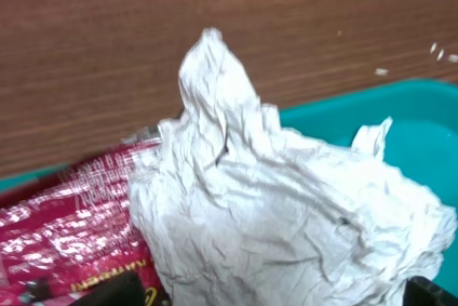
> The gripper needs to line up with the red wrapper at (35, 244); what side-to-side move does that take?
2.9 inches to the left
> distance camera the red wrapper at (35, 244)
About 4.2 inches
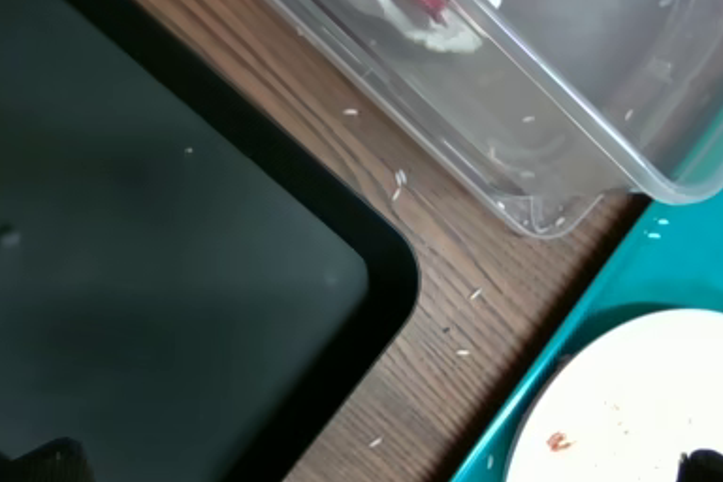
> The gripper needs to line up with the black tray at (89, 268); what side-to-side move does that take?
4.6 inches to the left
> distance camera the white plate at (688, 385)
About 11.8 inches
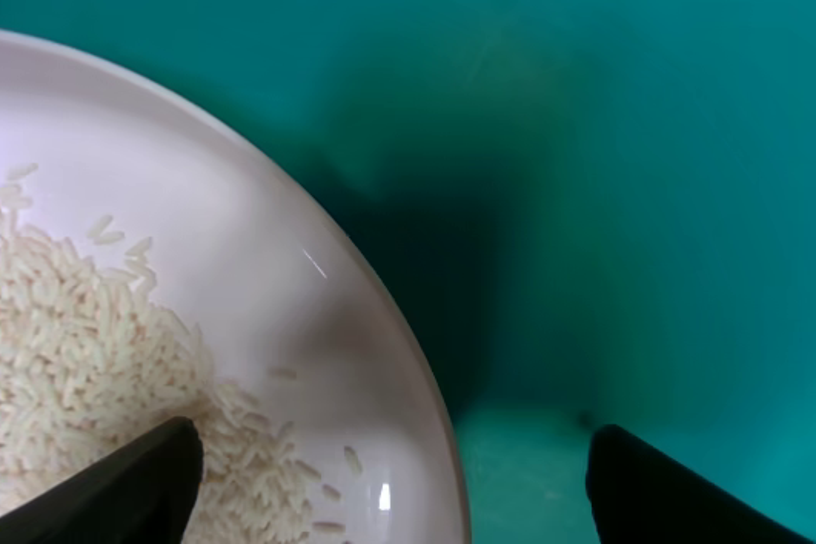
> The gripper needs to line up with the white plate at (14, 100); what side-to-side move does that take?
2.7 inches to the left
> distance camera the white plate at (14, 100)
About 3.6 inches
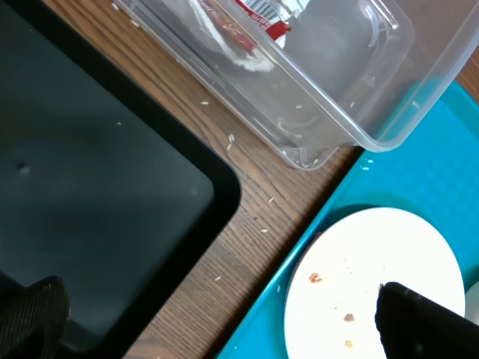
> The gripper needs to line up with the black tray at (66, 185); what side-to-side move does that take?
4.6 inches to the left
> distance camera the white plate at (383, 247)
About 11.8 inches
